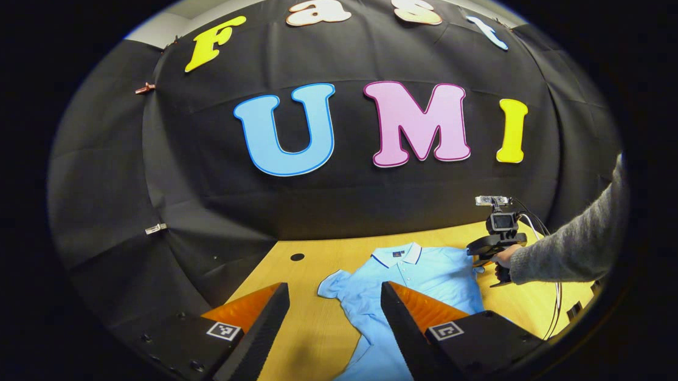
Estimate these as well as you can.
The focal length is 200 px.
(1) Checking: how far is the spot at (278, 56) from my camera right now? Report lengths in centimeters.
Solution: 49.5cm
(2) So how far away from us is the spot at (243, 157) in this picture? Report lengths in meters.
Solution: 0.595m
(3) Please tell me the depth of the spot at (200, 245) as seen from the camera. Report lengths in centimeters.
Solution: 60.8cm
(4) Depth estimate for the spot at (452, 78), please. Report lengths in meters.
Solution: 0.482m
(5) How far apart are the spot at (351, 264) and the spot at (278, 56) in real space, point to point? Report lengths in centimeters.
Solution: 83.7cm
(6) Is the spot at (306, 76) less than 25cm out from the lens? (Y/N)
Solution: N
